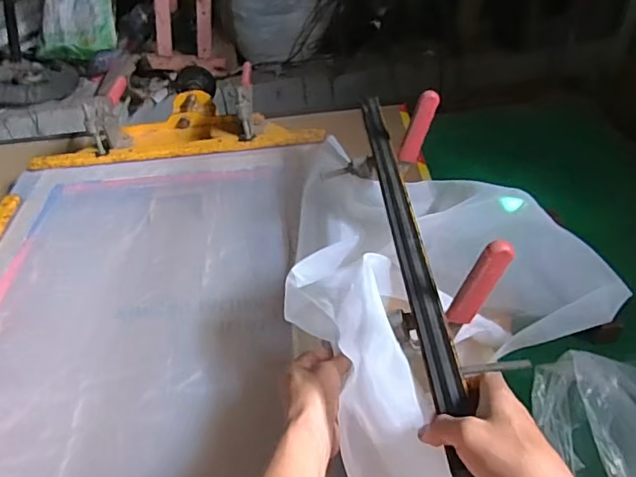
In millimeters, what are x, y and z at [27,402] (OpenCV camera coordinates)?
(-369, 208, 654)

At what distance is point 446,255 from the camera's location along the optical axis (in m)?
0.687

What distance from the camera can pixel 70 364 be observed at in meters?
0.699

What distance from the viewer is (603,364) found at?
0.569m

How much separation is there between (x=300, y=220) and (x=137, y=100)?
4.340ft

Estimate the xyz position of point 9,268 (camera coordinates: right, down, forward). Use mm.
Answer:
(-506, 50, 838)

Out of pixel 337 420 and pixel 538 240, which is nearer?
pixel 337 420

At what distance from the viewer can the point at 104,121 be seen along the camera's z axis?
1.047m

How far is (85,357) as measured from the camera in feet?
2.318

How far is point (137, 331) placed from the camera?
73.6 cm

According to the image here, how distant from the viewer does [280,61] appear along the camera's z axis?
1876 millimetres

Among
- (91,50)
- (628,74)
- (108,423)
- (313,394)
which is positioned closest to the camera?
(313,394)

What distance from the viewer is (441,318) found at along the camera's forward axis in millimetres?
509

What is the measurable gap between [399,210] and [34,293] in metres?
0.584

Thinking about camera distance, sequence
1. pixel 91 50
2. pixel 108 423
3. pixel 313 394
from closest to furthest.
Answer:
pixel 313 394 < pixel 108 423 < pixel 91 50

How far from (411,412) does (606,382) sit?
239mm

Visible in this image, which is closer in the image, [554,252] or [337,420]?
[337,420]

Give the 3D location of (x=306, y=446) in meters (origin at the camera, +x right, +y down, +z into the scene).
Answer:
(-0.011, 0.181, 0.456)

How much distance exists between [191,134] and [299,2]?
93.2 centimetres

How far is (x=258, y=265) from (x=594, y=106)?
2.860 feet

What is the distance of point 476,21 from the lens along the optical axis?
187.7cm

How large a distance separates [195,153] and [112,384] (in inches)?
19.68

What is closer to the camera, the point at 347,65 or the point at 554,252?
the point at 554,252
